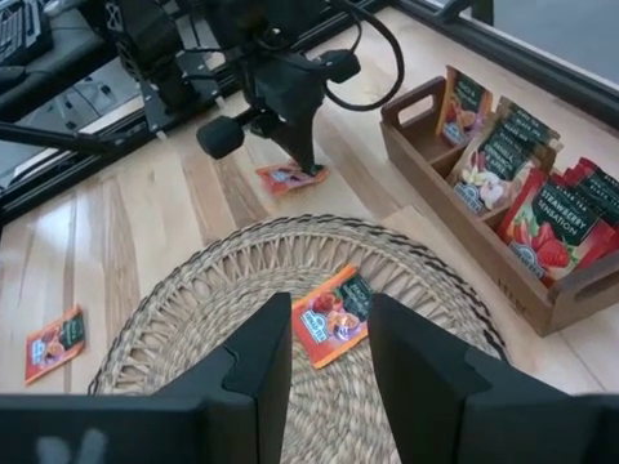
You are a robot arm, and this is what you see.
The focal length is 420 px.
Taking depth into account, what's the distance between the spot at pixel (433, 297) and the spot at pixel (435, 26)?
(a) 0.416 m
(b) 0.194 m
a
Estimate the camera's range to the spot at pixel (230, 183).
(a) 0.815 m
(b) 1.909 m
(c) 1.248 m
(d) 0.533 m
d
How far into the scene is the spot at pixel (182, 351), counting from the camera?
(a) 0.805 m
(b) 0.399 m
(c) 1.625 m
b
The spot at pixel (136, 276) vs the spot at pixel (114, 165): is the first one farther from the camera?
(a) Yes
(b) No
b
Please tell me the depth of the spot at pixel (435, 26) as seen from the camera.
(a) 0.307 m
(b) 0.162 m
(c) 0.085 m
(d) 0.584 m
d
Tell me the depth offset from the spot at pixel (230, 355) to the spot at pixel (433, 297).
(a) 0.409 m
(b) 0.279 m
b
